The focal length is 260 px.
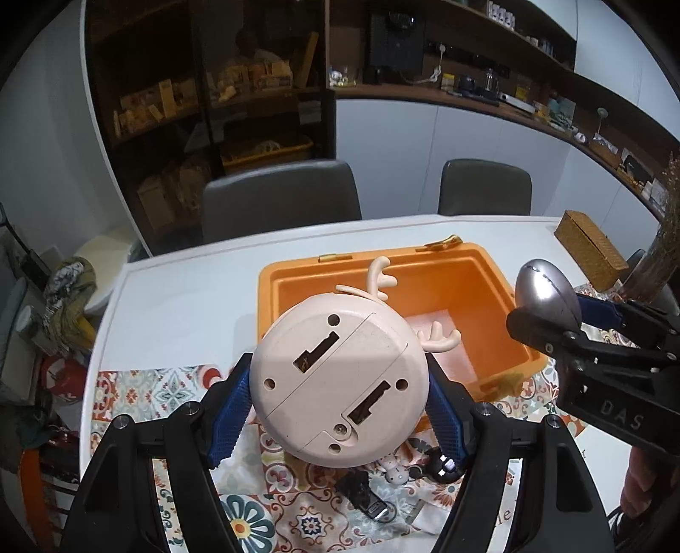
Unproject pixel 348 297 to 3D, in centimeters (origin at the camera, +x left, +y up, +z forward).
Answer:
(-0.4, -0.3, 9.6)

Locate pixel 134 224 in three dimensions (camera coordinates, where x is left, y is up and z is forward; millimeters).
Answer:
(845, 269, 824)

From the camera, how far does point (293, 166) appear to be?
552 mm

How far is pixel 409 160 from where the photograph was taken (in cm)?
89.0

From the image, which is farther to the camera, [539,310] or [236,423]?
[539,310]

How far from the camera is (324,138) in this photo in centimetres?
85.3

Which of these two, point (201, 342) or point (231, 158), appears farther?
point (231, 158)

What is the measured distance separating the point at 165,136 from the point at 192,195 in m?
0.46

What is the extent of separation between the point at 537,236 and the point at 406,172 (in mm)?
553

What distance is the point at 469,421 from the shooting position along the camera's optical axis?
2.61 inches

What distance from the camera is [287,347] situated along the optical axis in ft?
0.30

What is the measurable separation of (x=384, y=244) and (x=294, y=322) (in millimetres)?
469

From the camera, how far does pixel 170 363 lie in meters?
0.36

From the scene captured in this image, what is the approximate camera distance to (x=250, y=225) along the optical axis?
572mm

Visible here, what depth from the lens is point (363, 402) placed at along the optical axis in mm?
83

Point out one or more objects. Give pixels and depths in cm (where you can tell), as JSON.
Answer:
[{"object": "open orange plastic storage box", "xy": [476, 297], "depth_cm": 32.6}, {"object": "white desk", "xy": [183, 297], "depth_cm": 44.5}, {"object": "woven brown rectangular box", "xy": [589, 248]}, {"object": "patterned tile-print cloth", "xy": [145, 391], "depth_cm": 31.8}, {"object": "small white spotted figurine", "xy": [398, 472], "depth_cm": 24.4}]

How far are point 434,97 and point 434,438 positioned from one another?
1028 millimetres

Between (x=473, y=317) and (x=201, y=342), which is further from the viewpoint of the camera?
(x=201, y=342)
